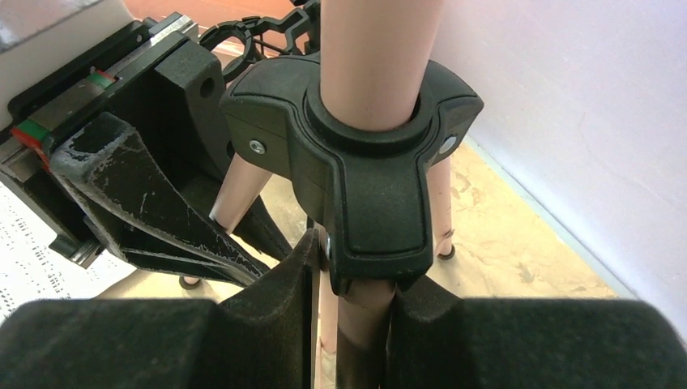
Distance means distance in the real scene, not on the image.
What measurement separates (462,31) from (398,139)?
0.43m

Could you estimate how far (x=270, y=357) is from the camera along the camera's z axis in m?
0.06

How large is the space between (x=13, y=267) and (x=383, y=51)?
43.4 centimetres

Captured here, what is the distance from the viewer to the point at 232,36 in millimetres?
267

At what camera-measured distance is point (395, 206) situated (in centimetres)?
8.4

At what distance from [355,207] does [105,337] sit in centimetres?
5.7

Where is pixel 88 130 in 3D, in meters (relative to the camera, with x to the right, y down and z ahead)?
(-0.075, -0.020, 0.100)

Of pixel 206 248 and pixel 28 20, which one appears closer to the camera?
pixel 28 20

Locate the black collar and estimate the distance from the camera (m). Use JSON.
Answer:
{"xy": [364, 186], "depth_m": 0.085}

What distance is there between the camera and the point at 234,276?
0.17 m

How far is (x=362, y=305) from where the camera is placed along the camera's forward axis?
0.09m

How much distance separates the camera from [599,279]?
1.252 ft

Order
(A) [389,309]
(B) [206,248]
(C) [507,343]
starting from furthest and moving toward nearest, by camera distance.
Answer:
(B) [206,248], (A) [389,309], (C) [507,343]

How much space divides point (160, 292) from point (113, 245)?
22.0 cm

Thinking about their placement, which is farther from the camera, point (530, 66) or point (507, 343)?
point (530, 66)

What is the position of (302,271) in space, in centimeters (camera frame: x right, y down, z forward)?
(-1.3, 2.0, 9.7)

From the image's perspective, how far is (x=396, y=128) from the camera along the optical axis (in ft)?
0.29

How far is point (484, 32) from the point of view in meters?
0.42
